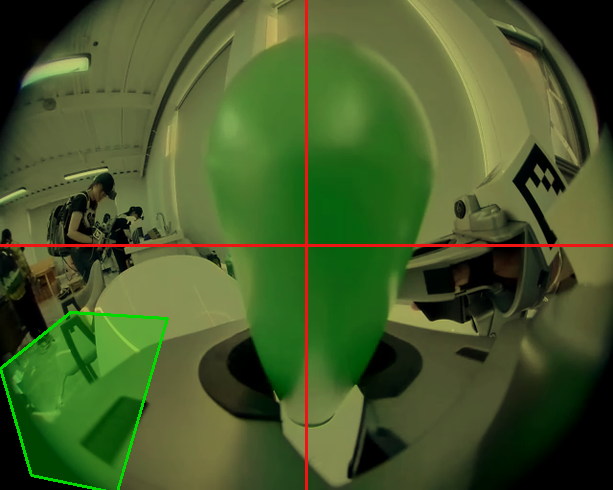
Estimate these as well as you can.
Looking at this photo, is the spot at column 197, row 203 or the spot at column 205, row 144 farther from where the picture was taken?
The spot at column 197, row 203
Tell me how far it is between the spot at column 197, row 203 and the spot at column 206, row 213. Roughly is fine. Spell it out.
Nineteen centimetres
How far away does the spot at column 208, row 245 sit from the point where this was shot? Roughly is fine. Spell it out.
One hundred twenty centimetres
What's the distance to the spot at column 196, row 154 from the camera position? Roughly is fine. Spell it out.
One hundred one centimetres
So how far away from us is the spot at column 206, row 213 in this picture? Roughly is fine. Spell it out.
One hundred ten centimetres
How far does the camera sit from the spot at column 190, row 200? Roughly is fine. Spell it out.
One hundred twenty-one centimetres
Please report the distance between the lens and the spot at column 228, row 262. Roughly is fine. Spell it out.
Eighty-two centimetres
